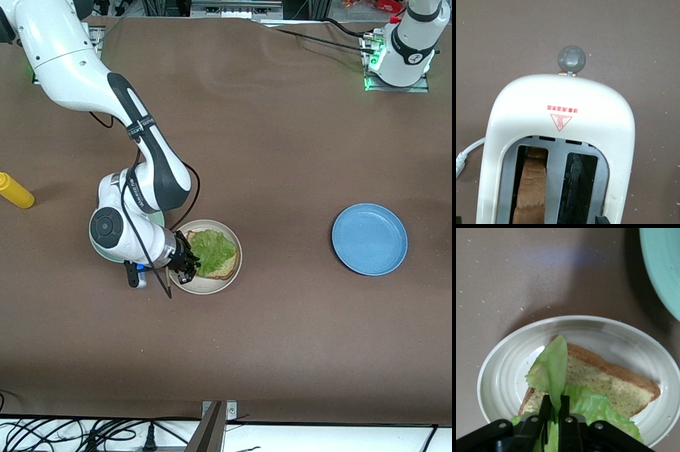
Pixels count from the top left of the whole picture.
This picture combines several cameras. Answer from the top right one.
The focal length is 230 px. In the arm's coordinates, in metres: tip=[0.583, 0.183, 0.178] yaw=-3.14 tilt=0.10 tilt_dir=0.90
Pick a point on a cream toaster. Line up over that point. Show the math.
Cream toaster: pixel (558, 104)
Where the gripper would land: (529, 221)
Error right in the picture ≈ 0.023 m
Error up in the picture ≈ 0.083 m
Picture right, in the arm's axes = (cos(yaw), sin(yaw)) = (cos(-3.14), sin(-3.14)) = (-1.000, -0.002)
Picture up, in the arm's axes = (-sin(yaw), cos(yaw)) = (0.002, -1.000)
Move = error right · picture right + error up · picture up = 0.023 · (-1.000, -0.002) + 0.083 · (0.002, -1.000) = (-0.023, -0.083) m
Target = tip + move = (0.583, 0.183) + (-0.023, -0.083) = (0.560, 0.100) m
Distance to move = √((-0.023)² + (-0.083)²) = 0.086 m
Lined up to begin with (within 0.02 m)? 0.086 ≥ 0.02, so no
